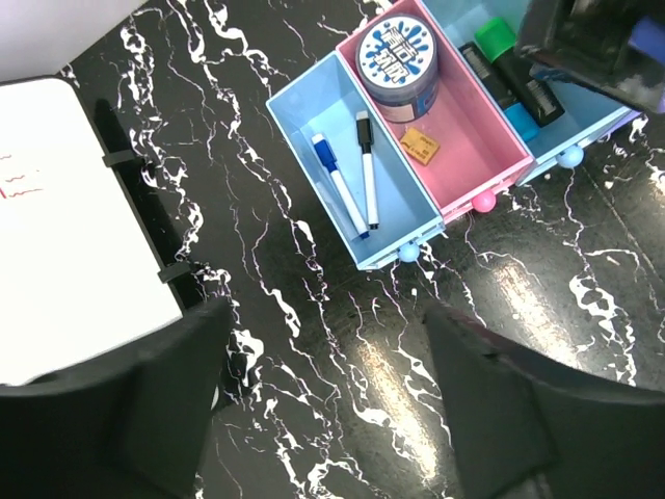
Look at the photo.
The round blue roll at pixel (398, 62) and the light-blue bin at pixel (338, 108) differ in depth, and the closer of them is the round blue roll.
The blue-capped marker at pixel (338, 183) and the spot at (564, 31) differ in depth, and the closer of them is the spot at (564, 31).
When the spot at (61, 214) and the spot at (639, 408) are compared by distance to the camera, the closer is the spot at (639, 408).
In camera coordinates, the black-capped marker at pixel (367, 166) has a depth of 37.9 cm.
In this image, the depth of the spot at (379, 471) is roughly 37.3 cm.
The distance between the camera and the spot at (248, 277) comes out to 41.7 cm.
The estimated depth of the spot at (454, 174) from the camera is 37.0 cm.
